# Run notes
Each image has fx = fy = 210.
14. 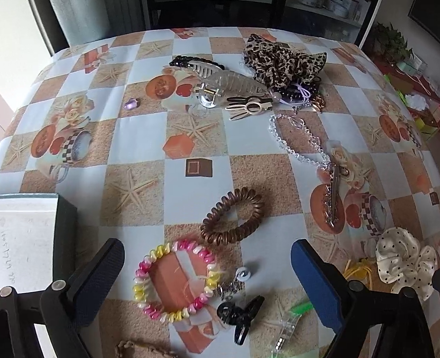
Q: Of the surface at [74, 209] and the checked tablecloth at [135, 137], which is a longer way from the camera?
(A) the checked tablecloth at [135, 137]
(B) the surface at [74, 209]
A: (A) the checked tablecloth at [135, 137]
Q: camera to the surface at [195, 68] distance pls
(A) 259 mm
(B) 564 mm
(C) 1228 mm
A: (A) 259 mm
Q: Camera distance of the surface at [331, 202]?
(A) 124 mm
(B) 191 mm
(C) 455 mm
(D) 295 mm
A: (B) 191 mm
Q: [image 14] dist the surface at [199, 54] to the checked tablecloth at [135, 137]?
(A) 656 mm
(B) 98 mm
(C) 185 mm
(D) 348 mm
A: (C) 185 mm
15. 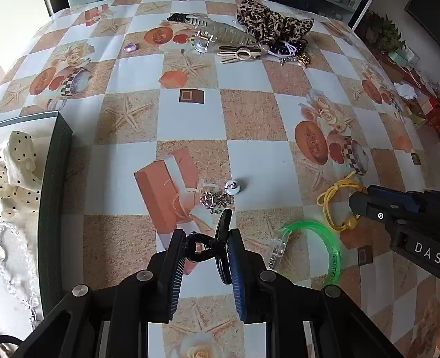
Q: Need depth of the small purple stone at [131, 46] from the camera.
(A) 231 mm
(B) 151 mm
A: (A) 231 mm
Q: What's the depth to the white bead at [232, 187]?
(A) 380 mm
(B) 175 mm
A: (B) 175 mm
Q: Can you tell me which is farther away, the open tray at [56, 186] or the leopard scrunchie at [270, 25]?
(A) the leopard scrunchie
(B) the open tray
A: (A) the leopard scrunchie
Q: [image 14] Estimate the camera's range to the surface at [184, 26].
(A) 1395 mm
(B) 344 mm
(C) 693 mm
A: (C) 693 mm
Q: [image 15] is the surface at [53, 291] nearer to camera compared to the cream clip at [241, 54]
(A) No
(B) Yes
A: (B) Yes
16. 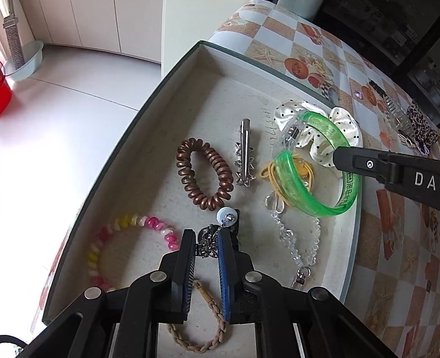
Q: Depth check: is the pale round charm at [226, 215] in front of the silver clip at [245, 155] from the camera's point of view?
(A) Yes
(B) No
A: (A) Yes
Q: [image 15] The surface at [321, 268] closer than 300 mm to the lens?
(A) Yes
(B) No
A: (A) Yes
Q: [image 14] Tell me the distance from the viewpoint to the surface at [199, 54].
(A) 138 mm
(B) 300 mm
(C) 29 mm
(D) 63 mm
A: (B) 300 mm
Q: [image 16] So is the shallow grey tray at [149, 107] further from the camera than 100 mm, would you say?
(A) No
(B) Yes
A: (B) Yes
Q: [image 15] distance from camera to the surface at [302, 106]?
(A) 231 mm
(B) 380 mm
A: (A) 231 mm
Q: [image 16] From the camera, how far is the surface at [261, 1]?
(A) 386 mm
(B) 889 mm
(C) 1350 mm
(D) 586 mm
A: (A) 386 mm
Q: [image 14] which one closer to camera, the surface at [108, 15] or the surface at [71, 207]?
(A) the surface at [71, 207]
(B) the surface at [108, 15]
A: (A) the surface at [71, 207]
